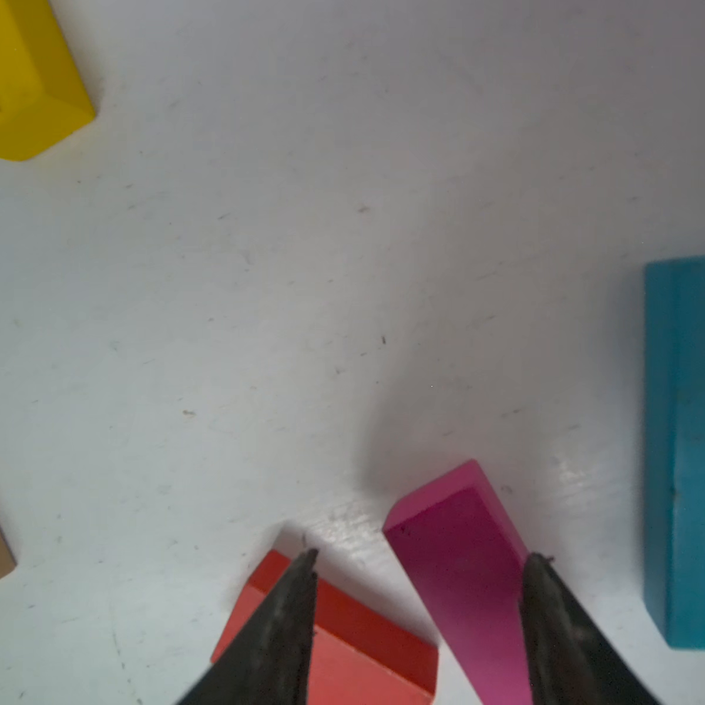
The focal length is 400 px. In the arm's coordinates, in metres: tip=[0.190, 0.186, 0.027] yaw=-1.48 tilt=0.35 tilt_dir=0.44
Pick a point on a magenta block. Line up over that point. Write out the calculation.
Magenta block: at (462, 562)
Going straight down, the gripper lands at: (430, 573)
Error right in the image ≈ 0.007 m
Error up in the image ≈ 0.003 m
Image right, in the arm's axes = (cos(yaw), sin(yaw)) = (cos(-1.48), sin(-1.48)) = (0.091, -0.996)
Image up, in the arm's axes = (-sin(yaw), cos(yaw)) = (0.996, 0.091)
Move = error right × image right + error up × image up = 0.007 × (0.091, -0.996) + 0.003 × (0.996, 0.091) = (0.004, -0.007) m
New position = tip + move = (0.190, 0.186) + (0.004, -0.007) = (0.194, 0.179) m
Distance to move = √(0.004² + (-0.007)²) = 0.008 m
Lined up before moving (within 0.02 m)? 0.008 < 0.02, so yes
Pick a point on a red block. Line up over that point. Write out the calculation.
Red block: at (334, 627)
Going straight down, the gripper lands at: (430, 573)
Error right in the image ≈ -0.027 m
Error up in the image ≈ -0.024 m
Image right, in the arm's axes = (cos(yaw), sin(yaw)) = (cos(-1.48), sin(-1.48)) = (0.091, -0.996)
Image up, in the arm's axes = (-sin(yaw), cos(yaw)) = (0.996, 0.091)
Move = error right × image right + error up × image up = -0.027 × (0.091, -0.996) + (-0.024) × (0.996, 0.091) = (-0.026, 0.025) m
New position = tip + move = (0.190, 0.186) + (-0.026, 0.025) = (0.164, 0.211) m
Distance to move = √((-0.026)² + 0.025²) = 0.036 m
Lined up before moving (within 0.02 m)? 0.036 ≥ 0.02, so no
